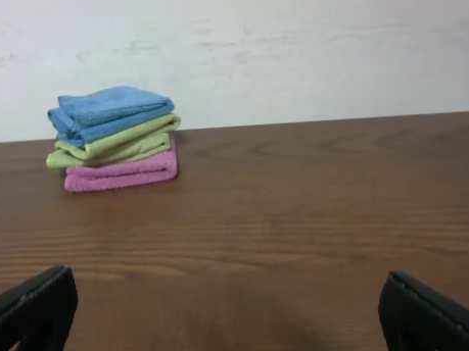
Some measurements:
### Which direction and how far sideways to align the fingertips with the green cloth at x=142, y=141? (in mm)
left 121

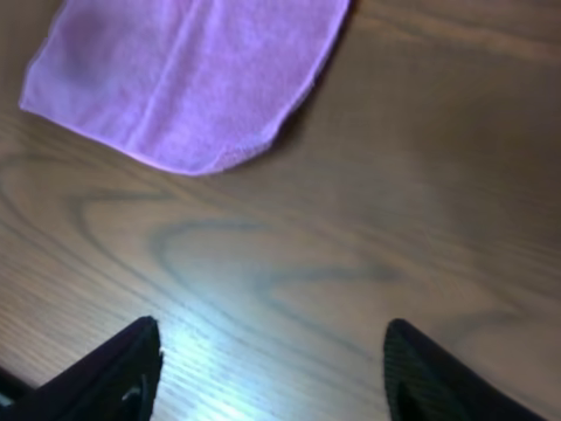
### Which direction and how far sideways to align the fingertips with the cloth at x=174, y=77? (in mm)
left 88

